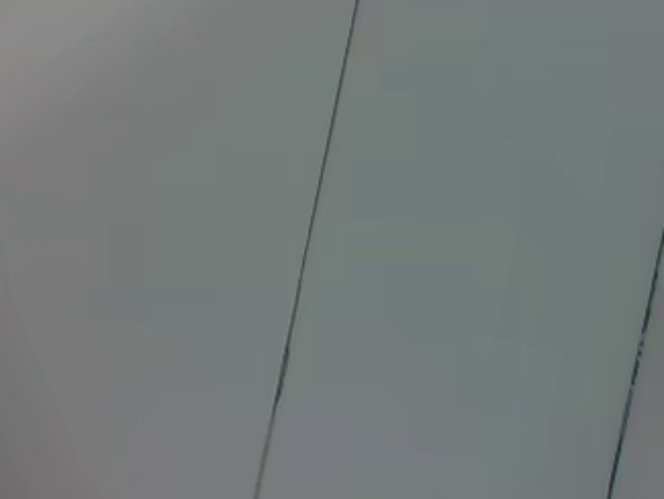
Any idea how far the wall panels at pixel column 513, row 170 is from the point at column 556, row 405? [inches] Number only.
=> 9.0
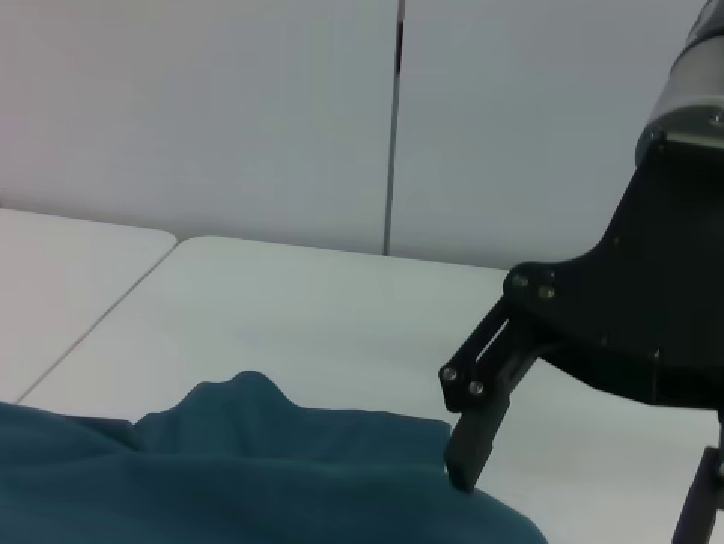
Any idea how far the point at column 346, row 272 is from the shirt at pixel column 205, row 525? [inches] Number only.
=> 13.6
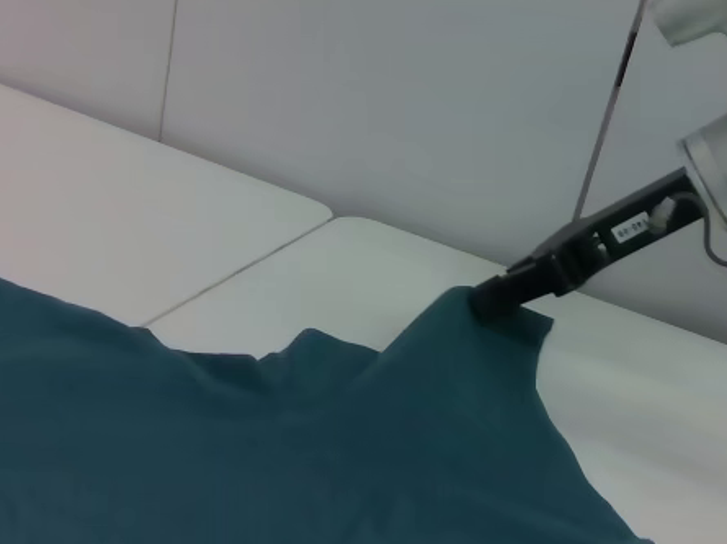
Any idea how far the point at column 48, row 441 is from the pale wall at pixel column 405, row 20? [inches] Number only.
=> 17.8
